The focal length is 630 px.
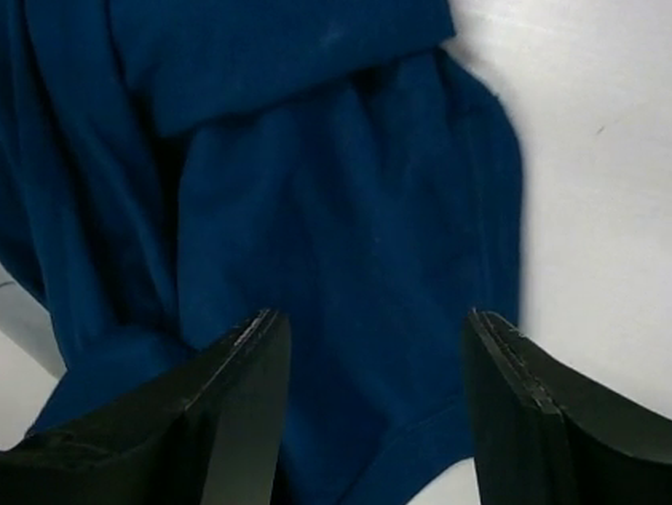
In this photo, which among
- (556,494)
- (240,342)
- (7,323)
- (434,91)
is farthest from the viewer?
(7,323)

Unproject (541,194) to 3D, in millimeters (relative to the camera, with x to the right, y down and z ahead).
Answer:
(84, -24, 251)

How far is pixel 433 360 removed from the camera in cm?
26.7

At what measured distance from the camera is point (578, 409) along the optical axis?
82 mm

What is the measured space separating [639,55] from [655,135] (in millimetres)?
31

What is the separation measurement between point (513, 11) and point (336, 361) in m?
0.164

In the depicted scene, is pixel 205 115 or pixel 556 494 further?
pixel 205 115

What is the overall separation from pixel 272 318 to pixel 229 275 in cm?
13.6

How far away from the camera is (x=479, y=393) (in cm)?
12.5

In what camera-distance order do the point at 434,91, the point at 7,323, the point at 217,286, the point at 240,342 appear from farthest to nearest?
the point at 7,323 → the point at 217,286 → the point at 434,91 → the point at 240,342

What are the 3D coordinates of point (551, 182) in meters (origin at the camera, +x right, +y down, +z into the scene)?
(0.087, -0.028, 0.249)

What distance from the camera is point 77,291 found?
0.982 ft

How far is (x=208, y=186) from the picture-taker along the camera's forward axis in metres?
0.274

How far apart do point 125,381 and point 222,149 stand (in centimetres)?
11.2

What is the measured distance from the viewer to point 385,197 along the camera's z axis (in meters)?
0.250

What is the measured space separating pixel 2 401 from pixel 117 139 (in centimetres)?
19.5

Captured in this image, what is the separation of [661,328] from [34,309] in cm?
29.2

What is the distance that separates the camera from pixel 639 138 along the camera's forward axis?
235 mm

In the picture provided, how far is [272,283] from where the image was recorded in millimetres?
269

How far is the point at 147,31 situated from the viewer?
0.269 m

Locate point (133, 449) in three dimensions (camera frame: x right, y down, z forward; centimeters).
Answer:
(-2.1, 2.1, 6.8)

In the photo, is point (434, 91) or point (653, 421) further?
point (434, 91)

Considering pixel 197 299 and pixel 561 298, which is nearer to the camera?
pixel 561 298
